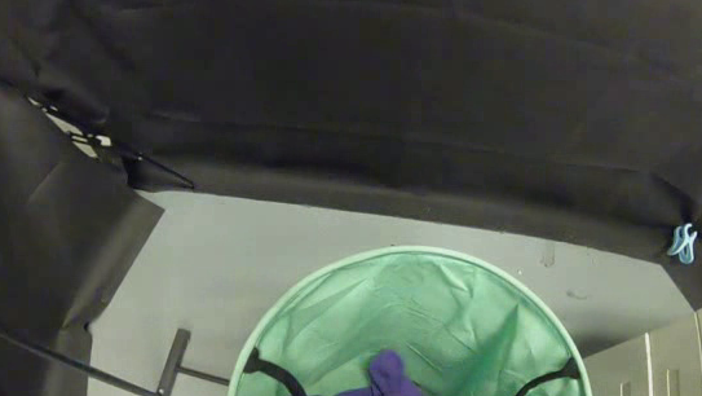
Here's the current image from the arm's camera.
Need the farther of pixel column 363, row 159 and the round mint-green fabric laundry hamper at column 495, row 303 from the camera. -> pixel column 363, row 159
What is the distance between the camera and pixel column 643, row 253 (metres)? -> 0.92
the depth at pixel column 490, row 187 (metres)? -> 0.86
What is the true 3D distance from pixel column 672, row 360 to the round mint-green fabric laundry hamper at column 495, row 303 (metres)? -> 0.30
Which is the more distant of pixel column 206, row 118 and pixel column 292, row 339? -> pixel column 206, row 118
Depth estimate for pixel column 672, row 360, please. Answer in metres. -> 0.40
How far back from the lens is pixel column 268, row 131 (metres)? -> 0.80
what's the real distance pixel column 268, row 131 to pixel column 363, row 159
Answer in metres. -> 0.20
